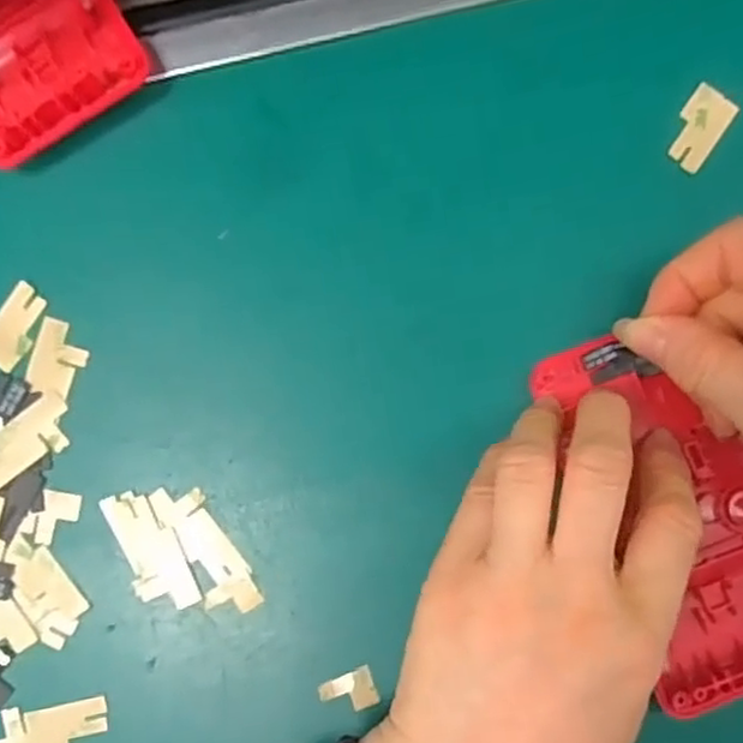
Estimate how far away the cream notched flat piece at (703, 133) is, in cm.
27.6
